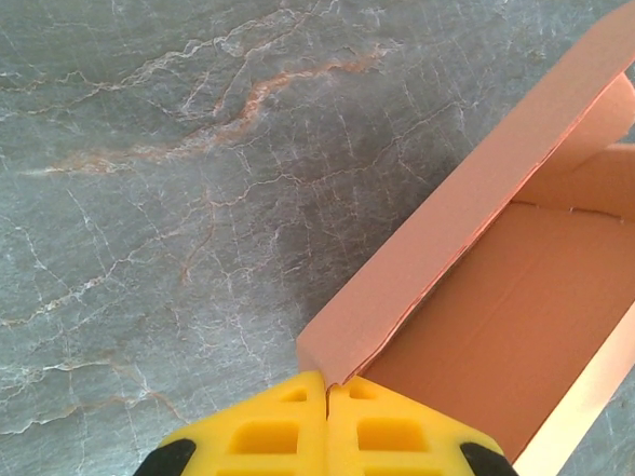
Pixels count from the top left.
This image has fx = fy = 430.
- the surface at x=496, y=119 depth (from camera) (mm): 264
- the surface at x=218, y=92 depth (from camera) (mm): 196
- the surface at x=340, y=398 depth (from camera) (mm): 77
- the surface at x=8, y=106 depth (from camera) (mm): 164
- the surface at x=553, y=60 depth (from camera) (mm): 284
